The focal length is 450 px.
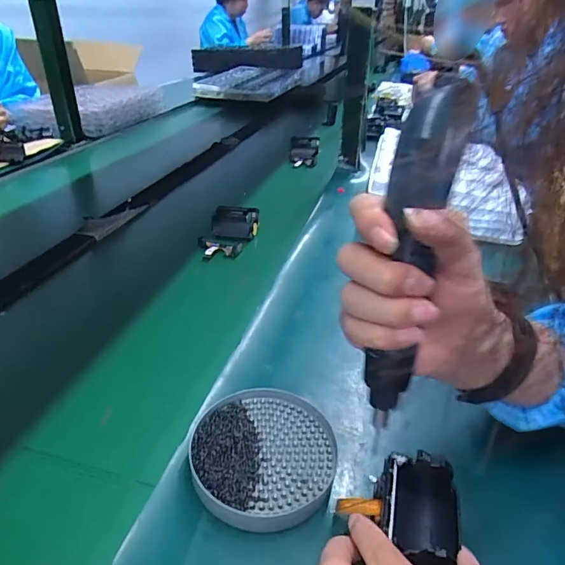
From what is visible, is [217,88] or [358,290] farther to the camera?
[217,88]

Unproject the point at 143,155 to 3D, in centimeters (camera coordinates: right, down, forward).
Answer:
(-41.4, -37.8, 132.9)

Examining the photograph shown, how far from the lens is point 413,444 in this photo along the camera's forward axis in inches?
15.57

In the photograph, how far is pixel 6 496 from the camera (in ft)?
1.081

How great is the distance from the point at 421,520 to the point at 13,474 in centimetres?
30.9

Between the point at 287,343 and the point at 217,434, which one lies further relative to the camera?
the point at 287,343

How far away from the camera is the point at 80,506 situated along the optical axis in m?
0.329

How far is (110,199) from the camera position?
1306 mm

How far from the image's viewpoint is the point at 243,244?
0.671 m

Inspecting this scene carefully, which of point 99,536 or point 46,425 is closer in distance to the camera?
point 99,536

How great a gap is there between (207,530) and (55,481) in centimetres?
12.8

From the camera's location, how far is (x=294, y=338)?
0.489 m

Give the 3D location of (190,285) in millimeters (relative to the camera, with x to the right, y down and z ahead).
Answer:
(-125, 4, 607)

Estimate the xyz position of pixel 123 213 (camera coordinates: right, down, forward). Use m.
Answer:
(-0.271, -0.117, 0.758)

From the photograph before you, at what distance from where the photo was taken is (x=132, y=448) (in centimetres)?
38.5

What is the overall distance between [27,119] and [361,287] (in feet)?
4.260

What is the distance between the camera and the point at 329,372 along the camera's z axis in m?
0.447

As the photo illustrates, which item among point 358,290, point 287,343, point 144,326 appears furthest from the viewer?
point 144,326

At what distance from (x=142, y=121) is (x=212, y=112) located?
25.0cm

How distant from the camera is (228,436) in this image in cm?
35.5

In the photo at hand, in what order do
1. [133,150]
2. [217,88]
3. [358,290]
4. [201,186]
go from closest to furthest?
[358,290]
[201,186]
[133,150]
[217,88]

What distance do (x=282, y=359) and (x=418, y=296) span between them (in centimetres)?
22.4

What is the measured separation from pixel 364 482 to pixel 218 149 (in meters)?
0.875
